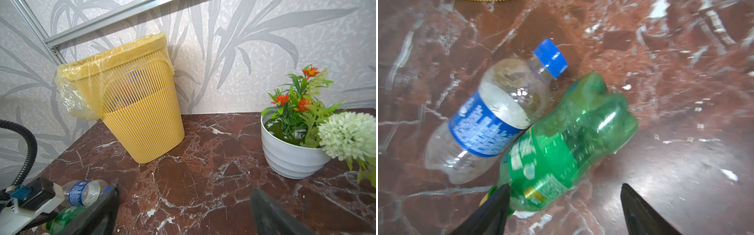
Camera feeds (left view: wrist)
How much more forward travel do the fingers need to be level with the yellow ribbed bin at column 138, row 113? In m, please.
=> ~0.246 m.
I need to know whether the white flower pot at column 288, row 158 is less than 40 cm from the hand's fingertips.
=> Yes.
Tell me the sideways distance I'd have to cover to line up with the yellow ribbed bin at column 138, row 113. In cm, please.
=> Left 11.0 cm.
